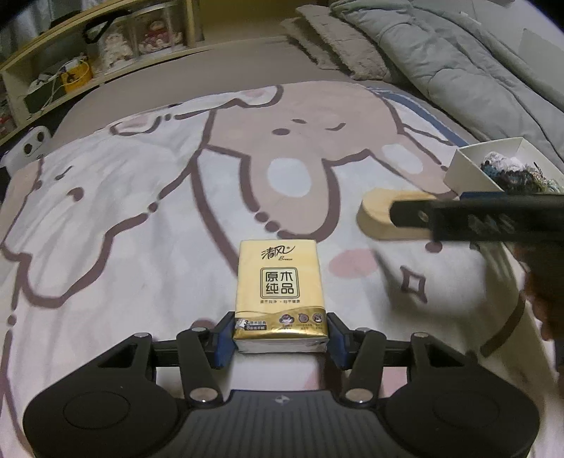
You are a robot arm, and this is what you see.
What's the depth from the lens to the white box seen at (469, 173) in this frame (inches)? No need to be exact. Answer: 9
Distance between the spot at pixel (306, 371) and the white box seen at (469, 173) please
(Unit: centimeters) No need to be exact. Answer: 27
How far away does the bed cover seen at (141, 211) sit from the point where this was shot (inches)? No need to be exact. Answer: 9
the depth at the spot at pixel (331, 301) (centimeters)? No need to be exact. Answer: 18
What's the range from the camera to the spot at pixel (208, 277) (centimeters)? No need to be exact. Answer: 19
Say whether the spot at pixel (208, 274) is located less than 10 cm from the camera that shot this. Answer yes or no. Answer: no
